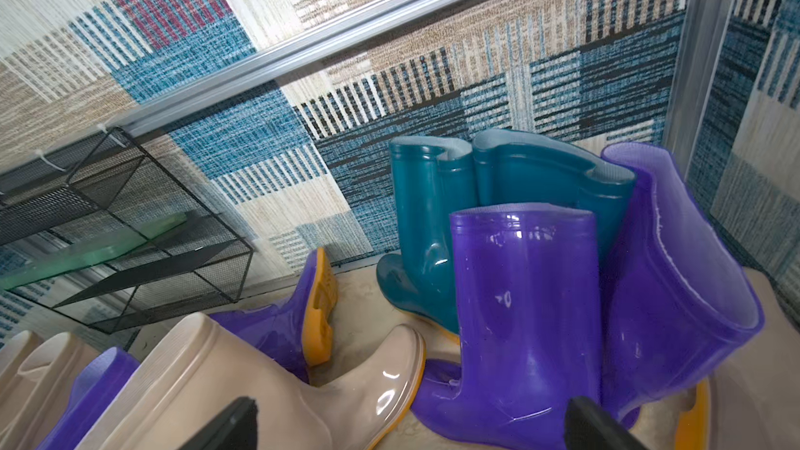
Q1. Tell me the sideways distance I'd have to cover to line up with the leaning purple boot at (671, 274). Give it in cm. Answer in a sentence.
A1. The arm's lateral step to align the jaws with the leaning purple boot at (671, 274) is 15.2 cm right.

Q2. How far ahead of your fingertips is the glossy purple boot at (525, 329), counting only the way the gripper faces, in cm? Answer in a sentence.
A2. The glossy purple boot at (525, 329) lies ahead of the gripper tips, along the gripper axis, by 18.9 cm.

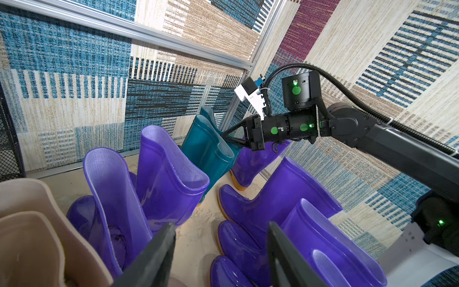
Q3. Tell me the sideways distance I'd have to cover to line up with the back purple boots at (171, 173). Give it in cm. Answer in a sentence.
A3. The arm's lateral step to align the jaws with the back purple boots at (171, 173) is 7.8 cm left.

Q4. How far ahead of your fingertips is the back purple boots at (171, 173), counting only the way the gripper faces, in cm? Answer in a sentence.
A4. The back purple boots at (171, 173) lies ahead of the gripper tips, along the gripper axis, by 13.8 cm.

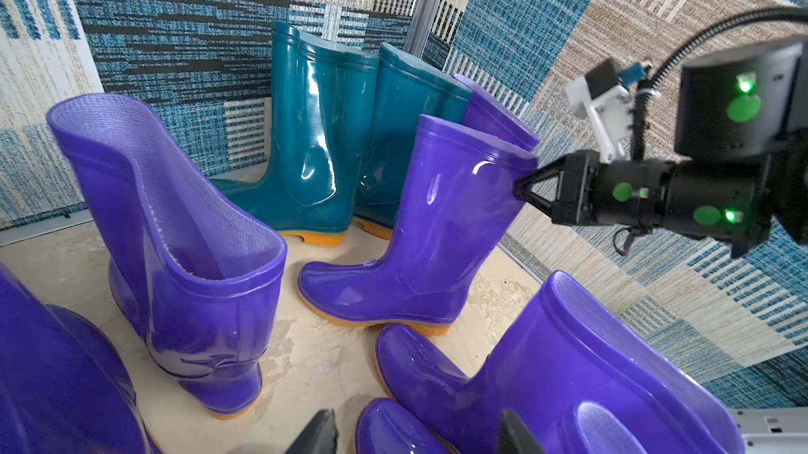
Q5. Tell me the sideways distance I'd have to cover to line up with the tall purple boot. Give it in cm. Answer in a sentence.
A5. The arm's lateral step to align the jaws with the tall purple boot is 2.2 cm right.

Q6. How far ahead of your fingertips is the tall purple boot, counting only the way the gripper faces, in cm? Answer in a sentence.
A6. The tall purple boot lies ahead of the gripper tips, along the gripper axis, by 29.7 cm.

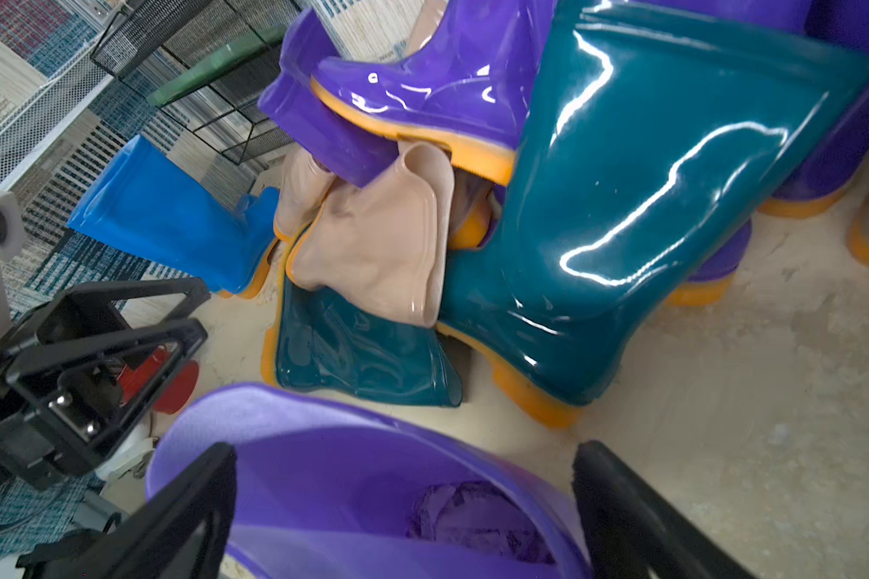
Q7. Tell me the sideways distance I'd have to cover to line up with the flat teal boot at (359, 354). Give it in cm. Answer in a sentence.
A7. The arm's lateral step to align the jaws with the flat teal boot at (359, 354) is 5.8 cm left.

Q8. How far ahead of your fingertips is the flat teal boot at (359, 354), counting only the way the gripper faces, in cm? Answer in a sentence.
A8. The flat teal boot at (359, 354) lies ahead of the gripper tips, along the gripper axis, by 28.0 cm.

